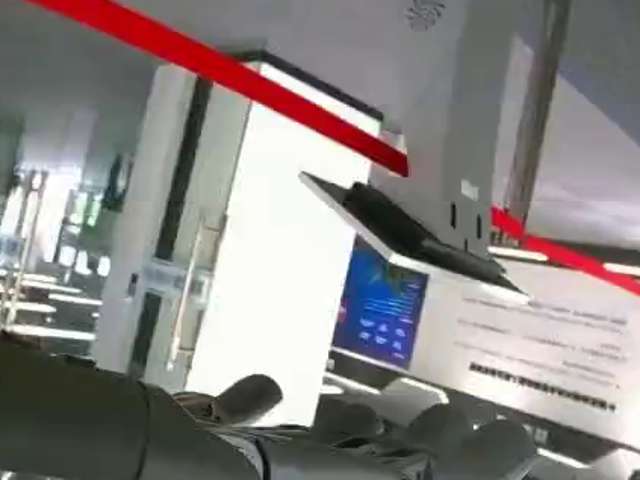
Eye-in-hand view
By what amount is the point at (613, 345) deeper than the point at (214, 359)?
Approx. 3.74 meters
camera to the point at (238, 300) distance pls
Approx. 3.37 meters
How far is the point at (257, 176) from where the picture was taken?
Approx. 3.39 meters
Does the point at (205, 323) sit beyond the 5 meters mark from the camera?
No
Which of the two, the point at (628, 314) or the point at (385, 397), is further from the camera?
The point at (385, 397)
